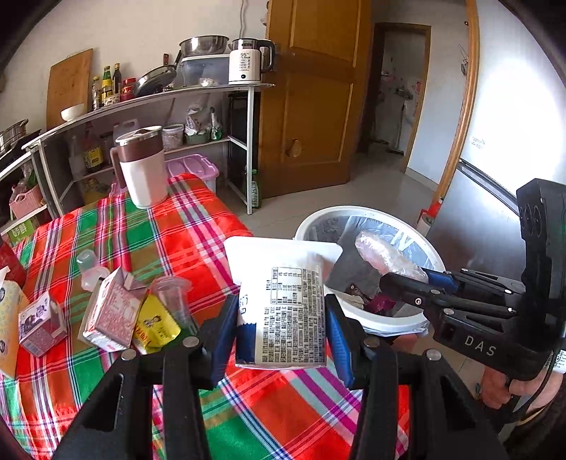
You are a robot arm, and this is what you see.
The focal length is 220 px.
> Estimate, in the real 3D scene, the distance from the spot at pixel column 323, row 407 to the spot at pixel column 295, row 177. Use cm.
Close to 137.9 centimetres.
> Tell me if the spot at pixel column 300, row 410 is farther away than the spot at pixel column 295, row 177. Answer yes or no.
no
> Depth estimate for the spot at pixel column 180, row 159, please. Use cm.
Estimated at 105.2 centimetres.
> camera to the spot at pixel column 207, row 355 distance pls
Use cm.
Depth: 7.1 centimetres.
